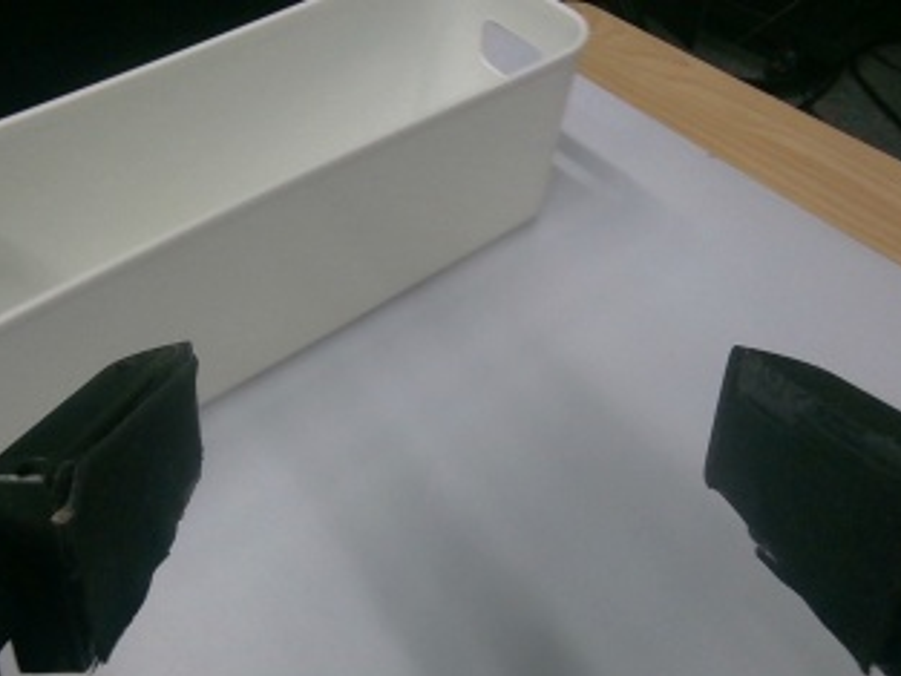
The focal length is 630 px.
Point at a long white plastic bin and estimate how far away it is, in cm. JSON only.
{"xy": [303, 104], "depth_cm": 29.2}
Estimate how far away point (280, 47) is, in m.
0.27
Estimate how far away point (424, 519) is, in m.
0.23
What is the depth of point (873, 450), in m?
0.07
